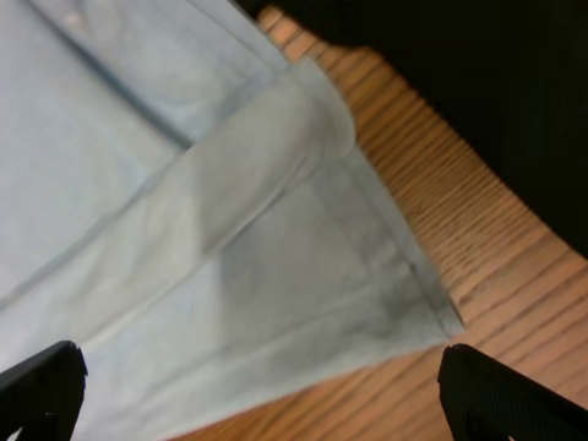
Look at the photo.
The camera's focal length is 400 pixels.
Can you tell how far pixel (428, 277) is from the camera? Give it in centimetres. Tell me briefly. Answer: I'd estimate 18.8 centimeters.
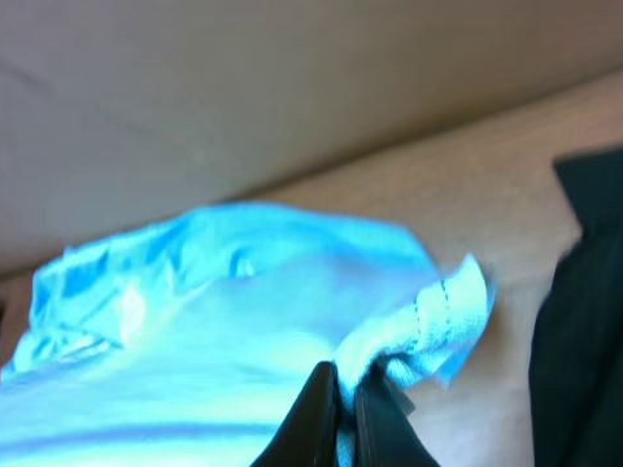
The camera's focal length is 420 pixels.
Can you tell how far pixel (497, 414) is from the camera? Give it in centimetres. Tell me briefly. Answer: I'd estimate 34.5 centimeters.
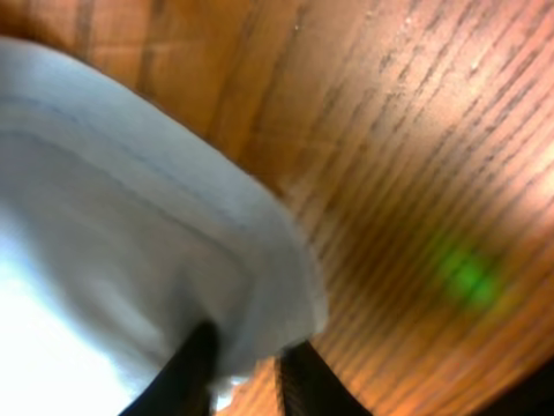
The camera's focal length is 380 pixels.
Can you tell how far pixel (336, 84) is from the camera? Give it in centimetres. Tell me briefly. Answer: I'd estimate 6.6 centimeters.
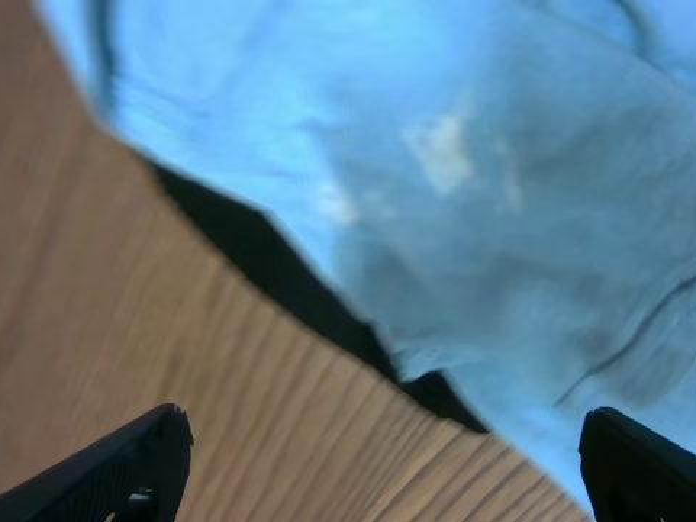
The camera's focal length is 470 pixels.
Can you tell how far pixel (434, 39) is from the camera? Give it in centimetres. Tell me briefly. Answer: I'd estimate 14.1 centimeters.
